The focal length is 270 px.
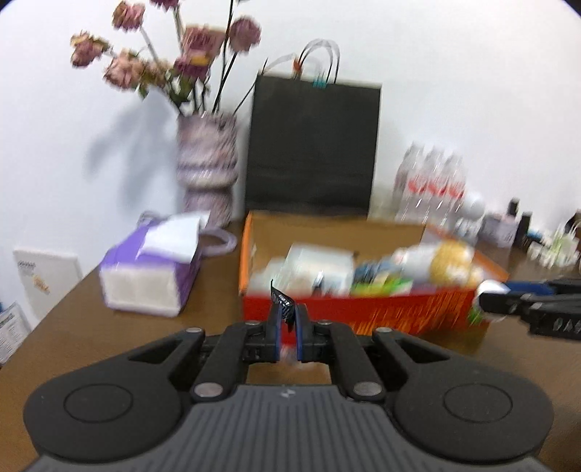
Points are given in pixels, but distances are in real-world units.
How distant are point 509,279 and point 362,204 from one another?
14.50 inches

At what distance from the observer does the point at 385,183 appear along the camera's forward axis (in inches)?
25.52

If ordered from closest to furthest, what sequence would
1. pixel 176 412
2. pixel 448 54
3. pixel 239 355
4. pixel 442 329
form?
pixel 176 412 < pixel 239 355 < pixel 442 329 < pixel 448 54

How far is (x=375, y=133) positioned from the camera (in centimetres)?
48.6

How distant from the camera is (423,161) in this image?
1.947 feet

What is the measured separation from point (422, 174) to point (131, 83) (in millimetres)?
647

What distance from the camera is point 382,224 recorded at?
456 millimetres

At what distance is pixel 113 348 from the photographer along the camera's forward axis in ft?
0.73

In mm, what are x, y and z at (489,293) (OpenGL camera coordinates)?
(171, -42, -182)

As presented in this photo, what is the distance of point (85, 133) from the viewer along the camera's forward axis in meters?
0.56

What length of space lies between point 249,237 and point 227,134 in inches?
10.53

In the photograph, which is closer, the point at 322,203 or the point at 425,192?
the point at 322,203

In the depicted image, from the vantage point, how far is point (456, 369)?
5.9 centimetres

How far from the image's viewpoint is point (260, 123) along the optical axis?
1.583 feet

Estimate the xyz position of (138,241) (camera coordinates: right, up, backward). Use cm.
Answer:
(-18.2, 0.3, -29.4)

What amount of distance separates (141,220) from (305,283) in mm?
420

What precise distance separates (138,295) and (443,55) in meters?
0.85

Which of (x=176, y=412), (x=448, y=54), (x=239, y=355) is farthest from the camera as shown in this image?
(x=448, y=54)

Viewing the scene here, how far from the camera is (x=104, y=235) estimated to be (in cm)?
66.8

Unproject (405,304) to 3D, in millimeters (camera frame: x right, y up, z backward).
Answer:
(114, -59, -243)

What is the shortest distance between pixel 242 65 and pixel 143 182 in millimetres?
382

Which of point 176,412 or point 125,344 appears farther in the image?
point 125,344

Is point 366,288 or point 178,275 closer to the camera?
point 178,275
